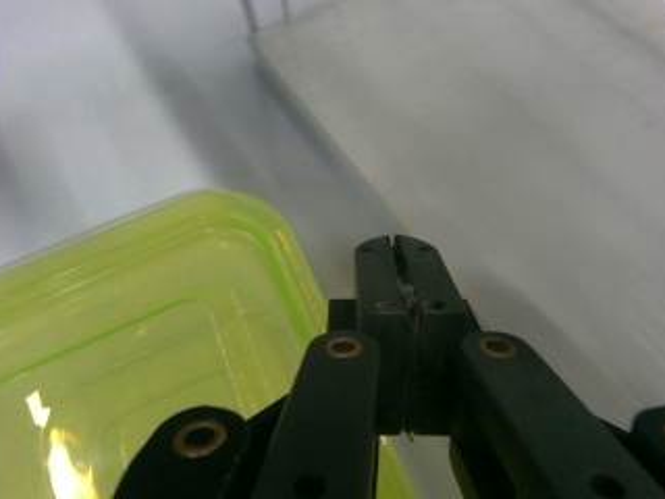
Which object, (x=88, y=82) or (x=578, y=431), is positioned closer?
(x=578, y=431)

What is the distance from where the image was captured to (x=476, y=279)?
136 millimetres

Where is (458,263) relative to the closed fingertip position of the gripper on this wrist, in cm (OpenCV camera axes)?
(2.5, -0.4, 2.7)

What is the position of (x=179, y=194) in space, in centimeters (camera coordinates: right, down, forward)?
(-6.1, -2.2, 18.2)

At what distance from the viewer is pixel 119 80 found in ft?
0.70

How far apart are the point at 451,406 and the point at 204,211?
129mm

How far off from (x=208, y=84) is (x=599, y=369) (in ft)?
0.62

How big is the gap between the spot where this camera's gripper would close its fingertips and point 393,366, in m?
0.04

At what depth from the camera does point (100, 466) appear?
12.7cm

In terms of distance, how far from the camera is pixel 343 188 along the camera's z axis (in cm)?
17.5

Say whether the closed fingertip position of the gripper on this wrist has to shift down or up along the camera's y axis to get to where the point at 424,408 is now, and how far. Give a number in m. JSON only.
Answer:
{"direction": "down", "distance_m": 0.020}

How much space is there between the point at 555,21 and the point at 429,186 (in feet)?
0.32

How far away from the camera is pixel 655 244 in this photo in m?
0.13

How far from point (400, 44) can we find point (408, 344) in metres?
0.15

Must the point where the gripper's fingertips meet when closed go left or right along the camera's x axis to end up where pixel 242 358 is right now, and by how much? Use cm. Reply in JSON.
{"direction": "left", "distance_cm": 4.4}

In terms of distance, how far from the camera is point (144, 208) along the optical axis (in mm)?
181

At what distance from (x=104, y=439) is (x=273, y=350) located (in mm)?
54

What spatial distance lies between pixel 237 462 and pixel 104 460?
99 millimetres

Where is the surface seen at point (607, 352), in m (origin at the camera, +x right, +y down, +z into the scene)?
(0.077, 0.029, 0.121)

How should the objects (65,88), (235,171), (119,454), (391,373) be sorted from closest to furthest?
(391,373) → (119,454) → (235,171) → (65,88)

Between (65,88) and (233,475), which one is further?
(65,88)

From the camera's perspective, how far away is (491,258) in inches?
5.43

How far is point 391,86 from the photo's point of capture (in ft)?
0.57

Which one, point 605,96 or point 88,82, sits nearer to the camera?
point 605,96

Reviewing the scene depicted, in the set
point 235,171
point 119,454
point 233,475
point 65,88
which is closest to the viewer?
point 233,475

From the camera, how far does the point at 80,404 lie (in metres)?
0.14

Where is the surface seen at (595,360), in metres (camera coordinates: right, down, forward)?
(0.073, 0.031, 0.121)
